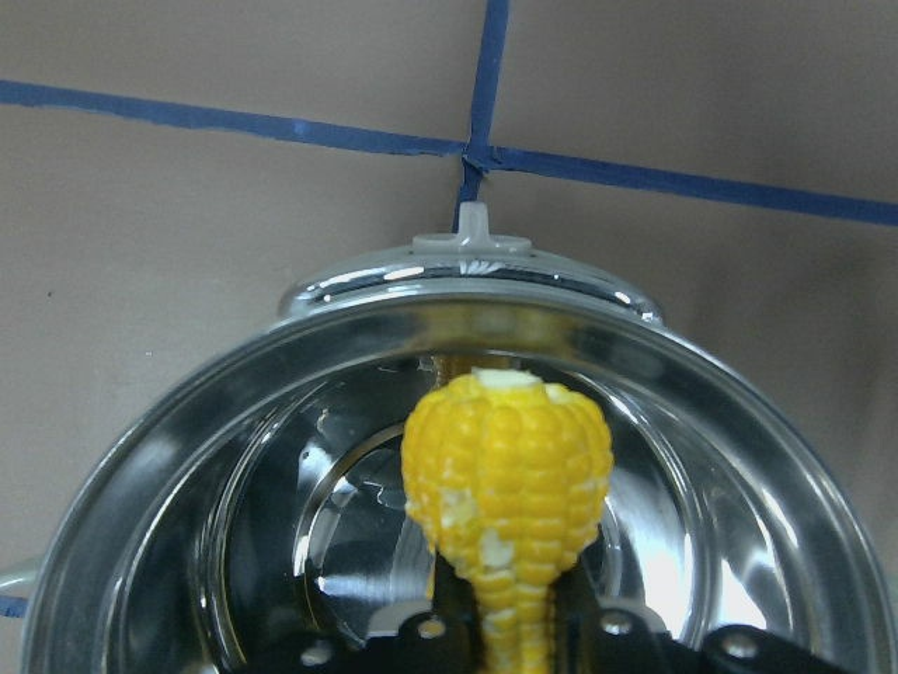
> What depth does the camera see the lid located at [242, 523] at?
Estimated at 24.1 cm.
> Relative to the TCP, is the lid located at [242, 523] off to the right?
no
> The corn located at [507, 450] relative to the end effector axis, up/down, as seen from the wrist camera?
Should be 3.7 cm up.
